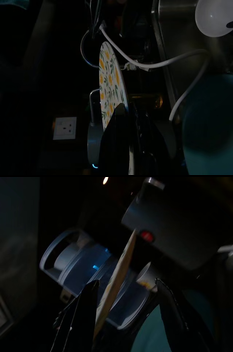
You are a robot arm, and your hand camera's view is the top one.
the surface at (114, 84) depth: 15.7 cm
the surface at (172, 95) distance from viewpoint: 47.8 cm
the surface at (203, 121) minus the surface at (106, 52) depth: 8.8 cm
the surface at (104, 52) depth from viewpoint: 18.2 cm
